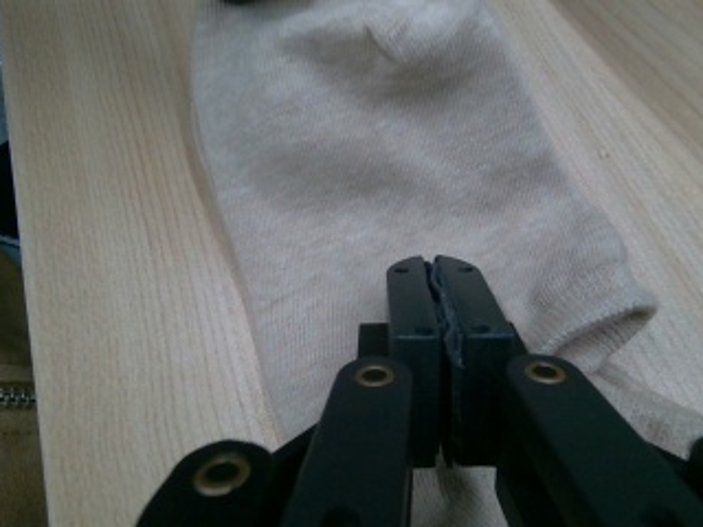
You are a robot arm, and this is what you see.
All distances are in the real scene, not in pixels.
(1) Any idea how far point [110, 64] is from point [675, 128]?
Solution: ~17.7 cm
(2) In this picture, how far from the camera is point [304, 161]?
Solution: ~12.7 cm
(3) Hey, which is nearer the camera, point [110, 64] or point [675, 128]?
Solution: Point [675, 128]
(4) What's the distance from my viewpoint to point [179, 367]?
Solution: ~12.1 cm
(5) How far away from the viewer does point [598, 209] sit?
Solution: ~11.8 cm
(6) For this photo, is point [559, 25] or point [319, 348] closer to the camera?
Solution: Point [319, 348]
